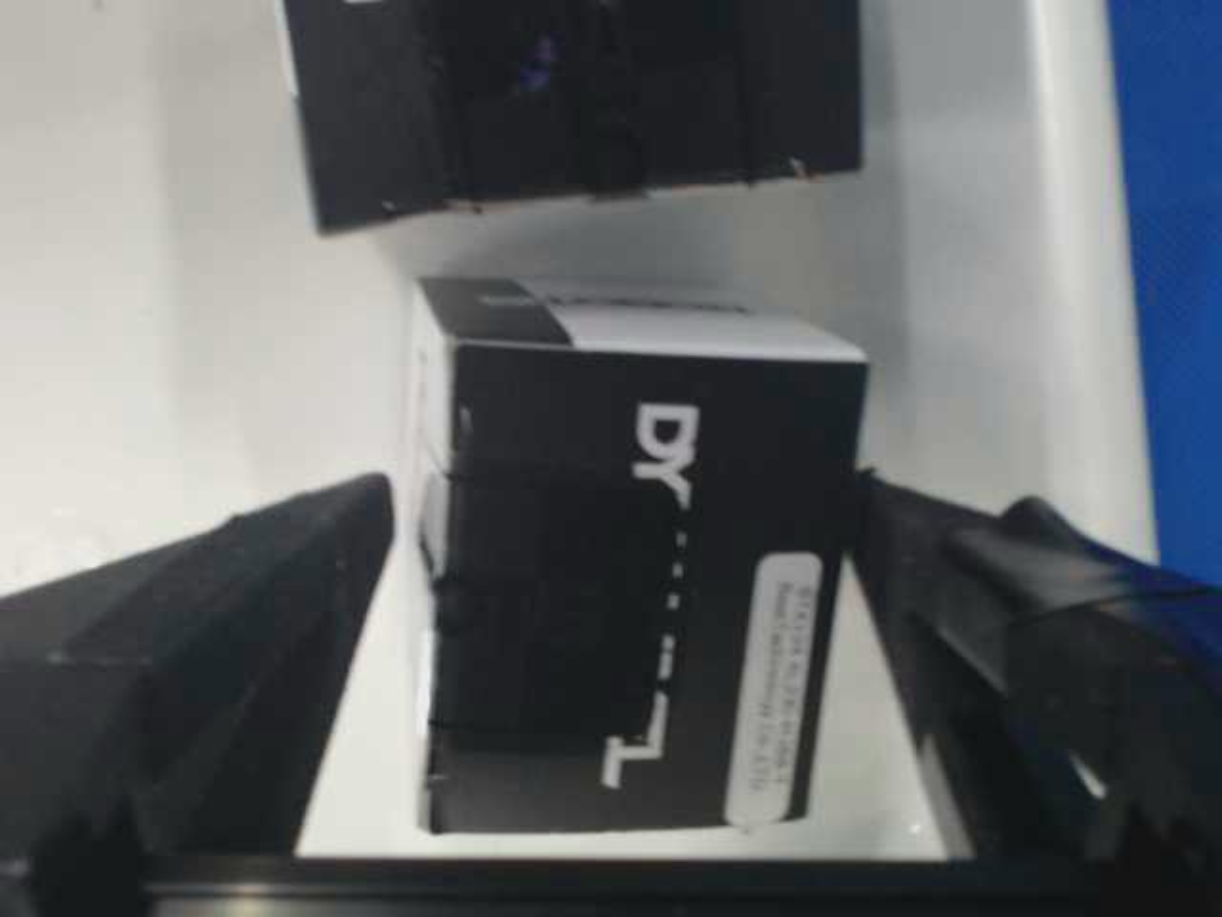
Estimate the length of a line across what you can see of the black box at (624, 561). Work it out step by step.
Physical size ≈ 4.8 cm
Edge pixels: (421, 554), (839, 570)
Apparent size = √((839 - 421)² + (570 - 554)²) = 418 px
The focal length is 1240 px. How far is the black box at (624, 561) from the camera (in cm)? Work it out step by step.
Depth = focal length · physical size / apparent size = 1240 · 4.8 / 418 = 14.2 cm
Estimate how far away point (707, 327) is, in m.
0.148
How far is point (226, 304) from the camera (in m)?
0.170
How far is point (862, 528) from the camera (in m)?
0.152
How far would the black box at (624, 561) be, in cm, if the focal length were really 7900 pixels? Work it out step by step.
Depth = focal length · physical size / apparent size = 7900 · 4.8 / 418 = 90.7 cm
